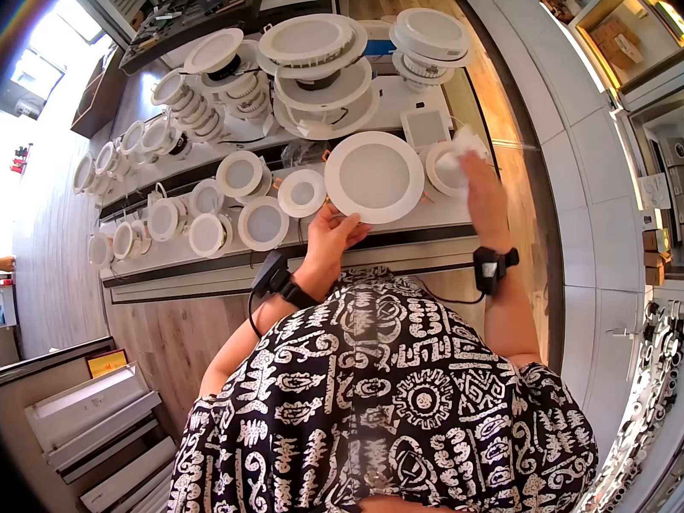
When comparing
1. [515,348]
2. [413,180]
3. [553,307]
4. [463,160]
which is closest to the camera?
[515,348]

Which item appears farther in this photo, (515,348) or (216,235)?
(216,235)

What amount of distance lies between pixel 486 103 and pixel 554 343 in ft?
5.69

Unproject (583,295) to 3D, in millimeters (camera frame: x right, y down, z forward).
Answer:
(1455, 219, 1077)

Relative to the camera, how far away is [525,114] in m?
1.31

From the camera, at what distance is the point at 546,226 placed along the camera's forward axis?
1.31 metres

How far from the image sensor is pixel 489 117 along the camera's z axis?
1.36m

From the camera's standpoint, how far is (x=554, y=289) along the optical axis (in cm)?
130.0

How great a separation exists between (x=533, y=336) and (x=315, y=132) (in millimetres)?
517

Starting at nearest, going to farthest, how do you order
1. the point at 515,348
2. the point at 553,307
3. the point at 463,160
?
1. the point at 515,348
2. the point at 463,160
3. the point at 553,307

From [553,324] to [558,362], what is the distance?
315 millimetres

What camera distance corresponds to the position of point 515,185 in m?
1.32

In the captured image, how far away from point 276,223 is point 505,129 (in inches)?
66.35

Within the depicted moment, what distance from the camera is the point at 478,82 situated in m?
1.35

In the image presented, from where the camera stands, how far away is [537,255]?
1321 mm

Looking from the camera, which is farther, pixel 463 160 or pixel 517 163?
pixel 517 163

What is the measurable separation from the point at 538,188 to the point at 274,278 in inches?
67.85

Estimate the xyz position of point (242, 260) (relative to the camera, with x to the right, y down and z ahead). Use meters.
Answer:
(-0.224, 0.008, 0.565)

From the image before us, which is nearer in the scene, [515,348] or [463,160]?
[515,348]

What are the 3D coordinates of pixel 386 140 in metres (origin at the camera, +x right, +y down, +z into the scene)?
(0.074, -0.204, 0.424)

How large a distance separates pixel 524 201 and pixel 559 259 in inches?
18.68

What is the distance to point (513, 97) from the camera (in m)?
1.31

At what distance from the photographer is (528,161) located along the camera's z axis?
1.31m
